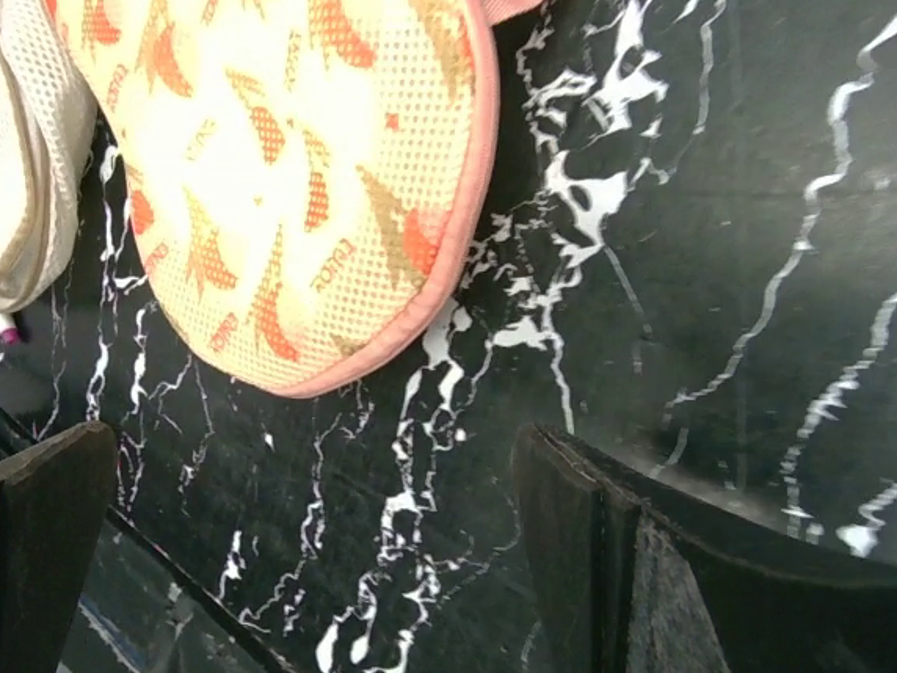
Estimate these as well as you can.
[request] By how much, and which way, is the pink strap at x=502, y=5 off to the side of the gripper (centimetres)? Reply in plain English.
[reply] 5.5 cm right to line up with the pink strap at x=502, y=5.
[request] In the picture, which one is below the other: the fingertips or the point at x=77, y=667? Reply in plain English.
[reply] In the picture, the point at x=77, y=667 is below the fingertips.
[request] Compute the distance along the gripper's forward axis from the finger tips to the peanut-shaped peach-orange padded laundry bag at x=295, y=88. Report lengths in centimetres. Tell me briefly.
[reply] 14.1 cm or so.
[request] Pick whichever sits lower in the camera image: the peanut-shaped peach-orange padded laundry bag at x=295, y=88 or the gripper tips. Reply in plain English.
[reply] The gripper tips are lower in the camera image.
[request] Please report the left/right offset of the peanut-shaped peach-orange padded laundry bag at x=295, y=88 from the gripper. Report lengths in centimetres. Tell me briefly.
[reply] 0.8 cm left, approximately.
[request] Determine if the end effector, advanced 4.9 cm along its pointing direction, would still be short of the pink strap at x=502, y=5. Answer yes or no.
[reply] yes
